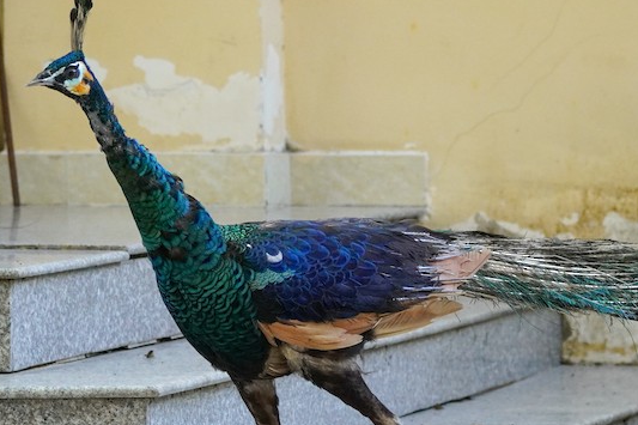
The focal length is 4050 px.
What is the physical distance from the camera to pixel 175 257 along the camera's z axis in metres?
9.39

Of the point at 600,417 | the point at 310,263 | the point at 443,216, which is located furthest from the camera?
the point at 443,216

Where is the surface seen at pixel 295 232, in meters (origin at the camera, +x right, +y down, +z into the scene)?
(-0.06, 0.05, 9.77)

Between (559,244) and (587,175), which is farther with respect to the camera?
(587,175)

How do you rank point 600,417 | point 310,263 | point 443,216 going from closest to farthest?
point 310,263 < point 600,417 < point 443,216

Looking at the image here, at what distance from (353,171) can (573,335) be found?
1091mm

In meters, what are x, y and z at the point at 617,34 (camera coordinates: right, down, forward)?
(1.16, -0.69, 15.76)

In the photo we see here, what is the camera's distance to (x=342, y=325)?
9.64 metres

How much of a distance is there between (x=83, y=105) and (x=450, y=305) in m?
1.29

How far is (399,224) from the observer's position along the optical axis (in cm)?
1046

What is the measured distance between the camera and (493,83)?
15976 mm

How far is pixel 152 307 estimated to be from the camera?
41.4 ft

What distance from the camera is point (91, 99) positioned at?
929 cm

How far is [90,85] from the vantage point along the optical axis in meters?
9.24

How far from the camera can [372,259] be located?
9.80 m

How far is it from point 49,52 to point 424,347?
285 cm

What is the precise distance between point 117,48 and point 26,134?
0.57 m

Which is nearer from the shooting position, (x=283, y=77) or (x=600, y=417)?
(x=600, y=417)

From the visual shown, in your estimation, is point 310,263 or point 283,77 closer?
point 310,263

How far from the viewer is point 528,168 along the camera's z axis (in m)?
16.0

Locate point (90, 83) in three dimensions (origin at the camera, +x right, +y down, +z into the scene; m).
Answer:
(-0.52, -0.29, 9.24)

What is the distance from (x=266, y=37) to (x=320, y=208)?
0.71 metres

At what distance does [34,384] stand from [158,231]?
157cm
